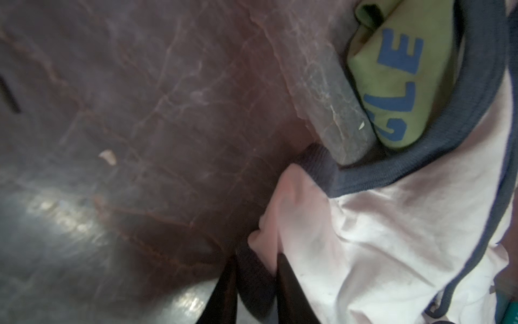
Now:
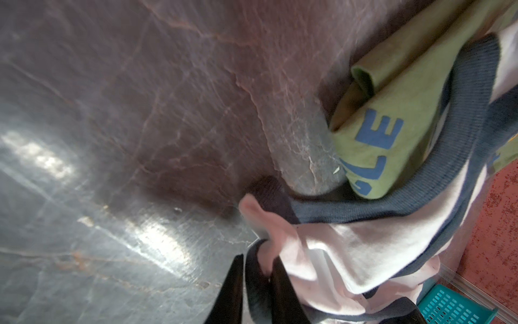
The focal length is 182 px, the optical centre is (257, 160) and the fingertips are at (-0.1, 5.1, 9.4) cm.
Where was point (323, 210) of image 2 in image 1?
[359, 175]
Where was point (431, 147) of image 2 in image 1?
[459, 67]
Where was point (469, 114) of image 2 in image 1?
[489, 25]
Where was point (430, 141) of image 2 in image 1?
[456, 65]
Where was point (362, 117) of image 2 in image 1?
[380, 36]
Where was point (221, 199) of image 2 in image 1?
[247, 147]
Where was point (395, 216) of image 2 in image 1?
[445, 153]
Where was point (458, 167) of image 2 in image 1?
[499, 74]
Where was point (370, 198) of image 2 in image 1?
[407, 144]
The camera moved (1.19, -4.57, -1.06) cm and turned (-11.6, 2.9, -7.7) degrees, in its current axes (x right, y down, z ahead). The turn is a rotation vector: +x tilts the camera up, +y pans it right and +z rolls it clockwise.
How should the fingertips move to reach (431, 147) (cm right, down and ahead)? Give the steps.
Match in image 1: (459, 67)
Lens distortion: small
Without the rotation = (459, 67) rotated by (11.6, -2.9, 7.7) degrees = (474, 53)
Disparity in y = 53 - 147 = -94 px
Pixels from centre = 53 - 160 = -107 px
Depth = (focal length × move down - pixels from centre × move ahead) / disparity = (182 × (-4.57) - (-107) × (-1.06)) / (-94) = (-831.74 - 113.42) / (-94) = -945.16 / (-94) = 10.1 cm
Right of the camera = (x - centre x) × depth / focal length = (431 - 257) × 10.1 / 182 = 9.7 cm
Down from the camera = (y - centre y) × depth / focal length = (147 - 160) × 10.1 / 182 = -0.7 cm
Offset = (right, down, depth) - fingertips = (9.7, -0.7, 10.1) - (-0.1, 5.1, 9.4) = (9.8, -5.8, 0.7) cm
Between the fingers? no
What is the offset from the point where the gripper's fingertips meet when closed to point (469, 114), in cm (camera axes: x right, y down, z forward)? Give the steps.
Match in image 1: (489, 25)
Lens distortion: small
Without the rotation = (489, 25) rotated by (11.6, -2.9, 7.7) degrees = (522, 8)
Disparity in y = 8 - 114 = -106 px
Pixels from centre = 8 - 160 = -152 px
Depth = (focal length × move down - pixels from centre × move ahead) / disparity = (182 × (-4.57) - (-152) × (-1.06)) / (-106) = (-831.74 - 161.12) / (-106) = -992.86 / (-106) = 9.4 cm
Right of the camera ≈ 10.9 cm
Down from the camera ≈ -2.2 cm
Offset = (right, down, depth) - fingertips = (10.9, -2.2, 9.4) - (-0.1, 5.1, 9.4) = (11.0, -7.3, 0.0) cm
Between the fingers? no
